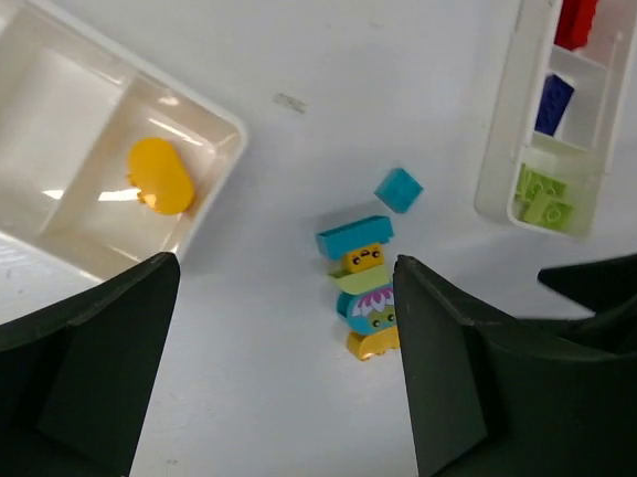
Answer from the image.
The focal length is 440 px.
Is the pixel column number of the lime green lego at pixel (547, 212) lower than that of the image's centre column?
no
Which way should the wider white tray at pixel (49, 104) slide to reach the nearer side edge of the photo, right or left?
left
